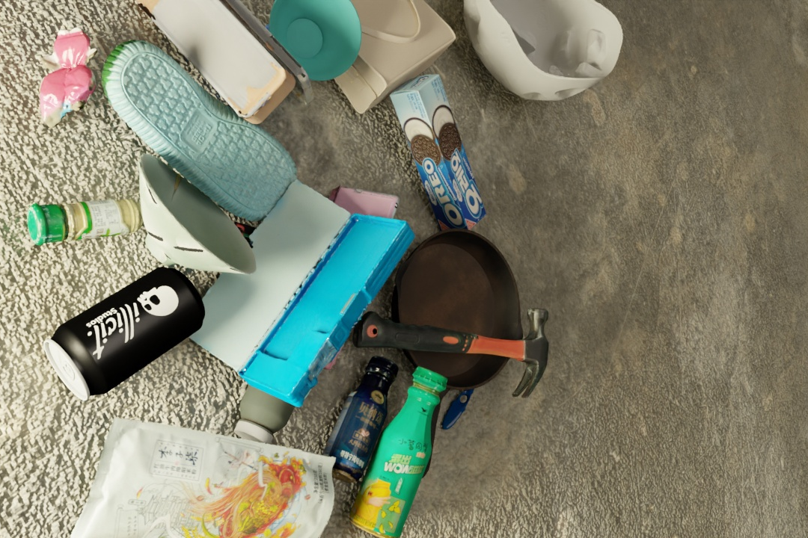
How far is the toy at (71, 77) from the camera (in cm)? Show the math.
Edges: (60, 30), (54, 126)
Physical size parallel to the image plane ~ 10.2 cm
Size in pixels = sqrt((60 - 54)**2 + (126 - 30)**2) = 96 px
Focal length ~ 690 px
Depth = focal length * physical size / size in pixels = 690 * 10.2 / 96 = 73.3 cm
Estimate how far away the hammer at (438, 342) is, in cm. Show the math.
Edges: (353, 343), (548, 343)
Physical size parallel to the image plane ~ 26.6 cm
Size in pixels = 548 - 353 = 195 px
Depth = focal length * physical size / size in pixels = 690 * 26.6 / 195 = 94.1 cm
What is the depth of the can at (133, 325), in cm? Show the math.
Edges: (57, 374), (195, 288)
Physical size parallel to the image plane ~ 16.7 cm
Size in pixels = sqrt((195 - 57)**2 + (374 - 288)**2) = 163 px
Depth = focal length * physical size / size in pixels = 690 * 16.7 / 163 = 70.7 cm
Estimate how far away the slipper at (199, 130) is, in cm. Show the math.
Edges: (105, 60), (280, 198)
Physical size parallel to the image plane ~ 25.6 cm
Size in pixels = sqrt((280 - 105)**2 + (198 - 60)**2) = 223 px
Depth = focal length * physical size / size in pixels = 690 * 25.6 / 223 = 79.2 cm
